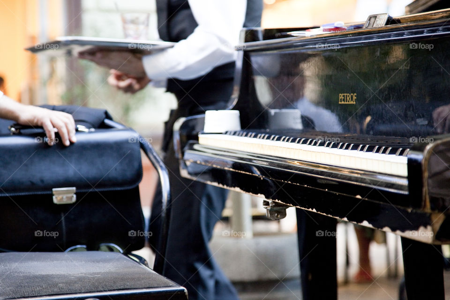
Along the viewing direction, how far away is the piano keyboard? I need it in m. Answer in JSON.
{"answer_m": 2.93}

